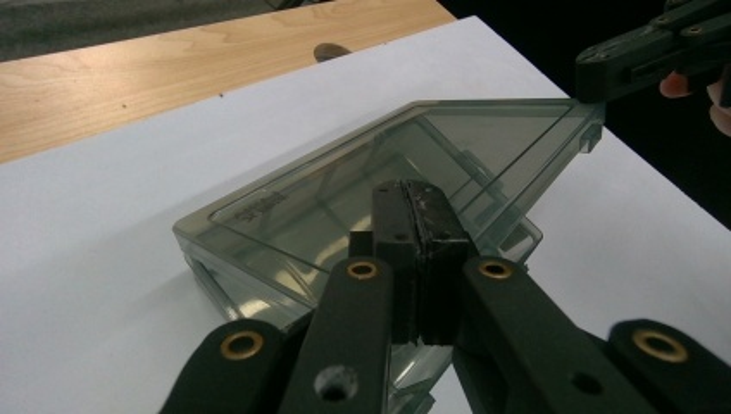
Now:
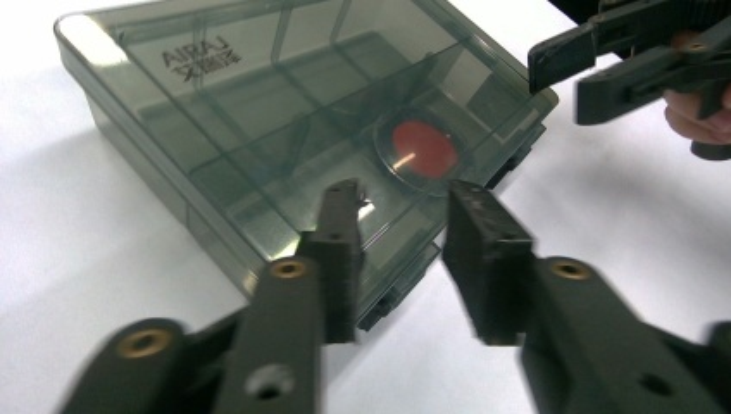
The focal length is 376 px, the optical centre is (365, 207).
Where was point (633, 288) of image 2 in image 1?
hidden
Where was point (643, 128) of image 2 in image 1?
[635, 220]
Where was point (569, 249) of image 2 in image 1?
hidden
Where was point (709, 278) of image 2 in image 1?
hidden
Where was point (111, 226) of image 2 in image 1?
hidden
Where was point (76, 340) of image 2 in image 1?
out of view
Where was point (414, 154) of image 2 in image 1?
hidden
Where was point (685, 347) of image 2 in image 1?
on the gripper
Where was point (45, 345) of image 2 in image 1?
out of view
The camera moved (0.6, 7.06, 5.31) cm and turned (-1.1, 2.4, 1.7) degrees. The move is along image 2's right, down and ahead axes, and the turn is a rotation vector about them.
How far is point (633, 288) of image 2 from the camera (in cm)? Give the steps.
In image 1: hidden, so can't triangulate
Estimated depth: about 22.3 cm
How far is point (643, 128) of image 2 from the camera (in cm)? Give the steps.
In image 1: (635, 220)
Lens distortion: small
Without the rotation = (635, 220) rotated by (1.1, -2.4, -1.7) degrees = (612, 205)
Parallax in y = 205 - 128 = 77 px
Pixels from centre = 205 - 207 = -2 px
Depth = (focal length * move down - pixels from centre * move ahead) / parallax = (376 * 7.06 - (-2) * 5.31) / 77 = (2654.56 - (-10.62)) / 77 = 2665.18 / 77 = 34.6 cm
